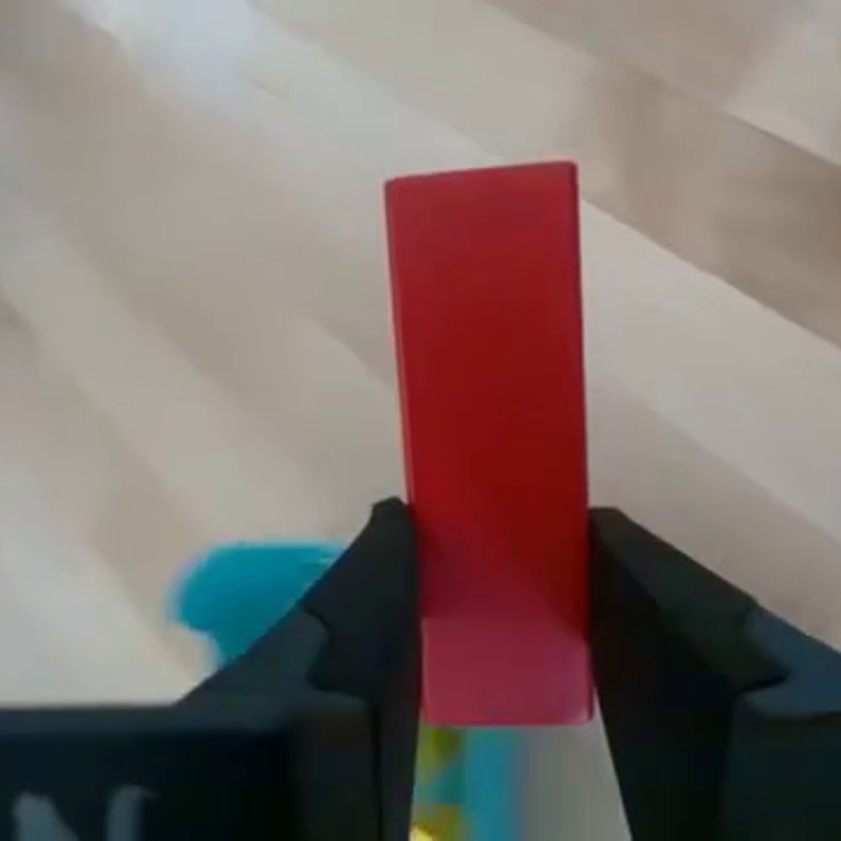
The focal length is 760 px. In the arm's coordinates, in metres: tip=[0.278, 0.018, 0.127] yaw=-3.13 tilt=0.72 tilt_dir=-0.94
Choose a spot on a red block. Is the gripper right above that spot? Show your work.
Red block: pixel (487, 293)
Spot straight below the gripper: (500, 546)
Error right in the picture ~ 0.006 m
Error up in the picture ~ 0.031 m
Picture right, in the arm's axes = (cos(yaw), sin(yaw)) = (cos(-3.13), sin(-3.13)) = (-1.000, -0.012)
Picture up, in the arm's axes = (-sin(yaw), cos(yaw)) = (0.012, -1.000)
Move = error right * picture right + error up * picture up = 0.006 * (-1.000, -0.012) + 0.031 * (0.012, -1.000) = (-0.006, -0.031) m
Target = tip + move = (0.278, 0.018) + (-0.006, -0.031) = (0.272, -0.013) m
Distance to move = sqrt((-0.006)**2 + (-0.031)**2) = 0.032 m
Lined up (within 0.02 m)? 0.032 >= 0.02, so no
